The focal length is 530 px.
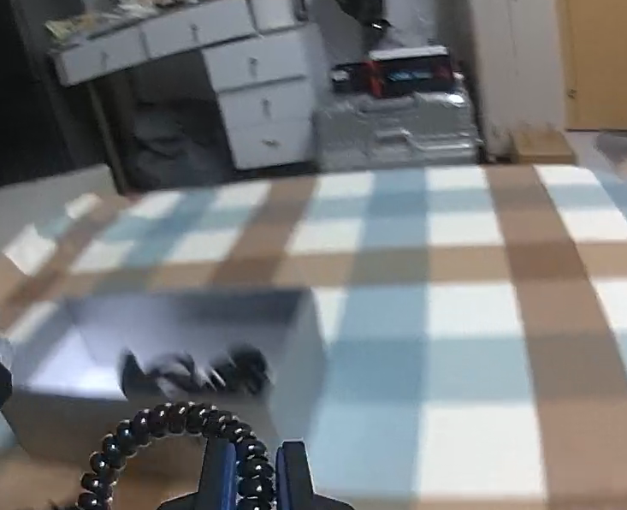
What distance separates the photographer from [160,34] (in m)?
1.67

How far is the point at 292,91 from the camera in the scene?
1.73 metres

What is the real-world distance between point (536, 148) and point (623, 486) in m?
1.36

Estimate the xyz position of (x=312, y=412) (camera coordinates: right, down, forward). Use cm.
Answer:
(0.0, 8.6, 28.0)

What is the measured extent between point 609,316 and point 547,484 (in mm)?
152

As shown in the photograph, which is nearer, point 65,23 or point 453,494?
point 453,494

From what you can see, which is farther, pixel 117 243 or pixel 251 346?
pixel 117 243

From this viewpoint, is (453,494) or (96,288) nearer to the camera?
(453,494)

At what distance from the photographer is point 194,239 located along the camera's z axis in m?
0.55

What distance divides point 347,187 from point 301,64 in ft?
4.00

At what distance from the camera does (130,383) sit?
0.929 feet

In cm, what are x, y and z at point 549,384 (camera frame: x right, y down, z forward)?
(13.8, 7.1, 27.8)

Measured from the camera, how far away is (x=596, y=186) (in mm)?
500

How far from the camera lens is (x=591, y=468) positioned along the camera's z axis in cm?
22.0

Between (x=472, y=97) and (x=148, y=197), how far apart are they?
128.7 centimetres

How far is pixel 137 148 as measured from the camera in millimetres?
2045

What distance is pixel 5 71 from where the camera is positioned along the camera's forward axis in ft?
5.87
